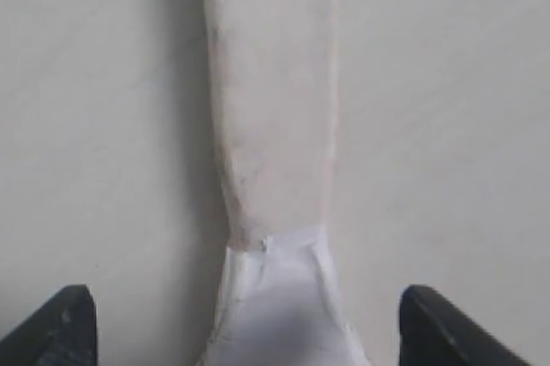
Operator: If the end effector travels 4.3cm straight along where it's pointed, does it stop short of the pale handle at column 266, row 104?
Robot: no
Operator: What's the image-vertical offset of the pale handle at column 266, row 104 from the gripper's line in the wrist camera, in centimetres? No need to be exact. Use signs: + is up.
Robot: +4
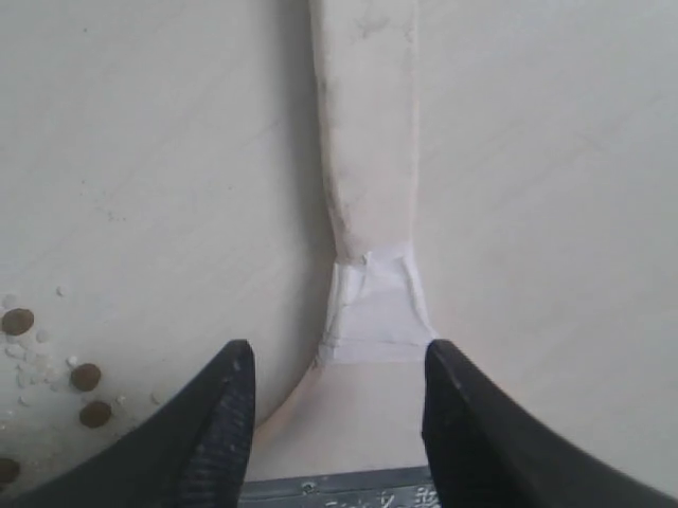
Operator: If the end effector travels 6.1cm straight along where it's pointed, does it stop short of the taped handle at column 366, row 159?
Robot: no
Operator: What's the image-vertical offset of the taped handle at column 366, row 159 from the gripper's line in the wrist camera, in centimetres? No need to be exact. Use signs: + is up.
Robot: +4
